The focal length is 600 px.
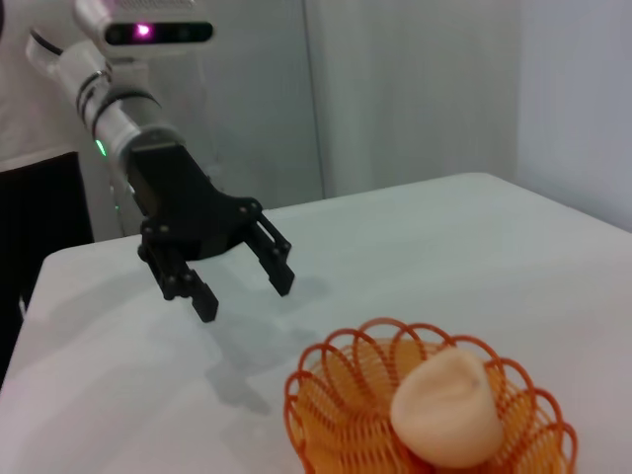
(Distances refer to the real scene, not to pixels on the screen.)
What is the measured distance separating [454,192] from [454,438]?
54.8 centimetres

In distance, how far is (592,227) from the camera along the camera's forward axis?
2.199 ft

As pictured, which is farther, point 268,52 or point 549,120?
point 268,52

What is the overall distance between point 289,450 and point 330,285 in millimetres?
225

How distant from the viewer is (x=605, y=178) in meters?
0.715

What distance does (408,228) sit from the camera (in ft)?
2.317

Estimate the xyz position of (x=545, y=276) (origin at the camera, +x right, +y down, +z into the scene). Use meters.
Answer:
(0.210, 0.036, 0.567)

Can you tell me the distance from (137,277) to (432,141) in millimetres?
699

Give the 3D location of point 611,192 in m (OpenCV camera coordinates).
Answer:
(0.339, -0.055, 0.709)

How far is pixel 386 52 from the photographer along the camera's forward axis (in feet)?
4.279

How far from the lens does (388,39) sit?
4.204 feet

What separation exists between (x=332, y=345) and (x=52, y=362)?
0.240m

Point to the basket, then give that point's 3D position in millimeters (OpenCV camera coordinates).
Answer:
(332, 395), at (6, 96, 367)

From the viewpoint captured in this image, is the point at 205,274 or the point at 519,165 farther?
the point at 519,165

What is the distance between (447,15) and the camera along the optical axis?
1.022 m

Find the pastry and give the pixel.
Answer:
(449,408)

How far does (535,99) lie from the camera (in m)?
0.821

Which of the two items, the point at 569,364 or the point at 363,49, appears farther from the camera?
the point at 363,49

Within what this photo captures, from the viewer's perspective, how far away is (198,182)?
409mm
